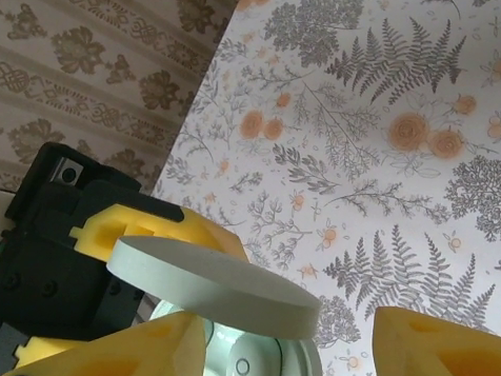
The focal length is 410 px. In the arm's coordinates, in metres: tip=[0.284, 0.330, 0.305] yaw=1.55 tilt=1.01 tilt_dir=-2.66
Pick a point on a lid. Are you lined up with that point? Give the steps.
Lid: at (213, 289)
Going straight down, the gripper lands at: (289, 327)
Offset right in the image ~ -0.009 m
Offset up in the image ~ 0.008 m
Image right, in the arm's axes = (cos(yaw), sin(yaw)) = (cos(1.55), sin(1.55)) = (0.021, 1.000)
Image up, in the arm's axes = (-sin(yaw), cos(yaw)) = (-1.000, 0.021)
Move = offset right * image right + offset up * image up = -0.009 * (0.021, 1.000) + 0.008 * (-1.000, 0.021) = (-0.008, -0.009) m
Goal = tip + move = (0.284, 0.330) + (-0.008, -0.009) = (0.276, 0.321) m
Length of the move = sqrt((-0.008)**2 + (-0.009)**2) = 0.012 m
Lined up (within 0.02 m)? 0.012 < 0.02, so yes
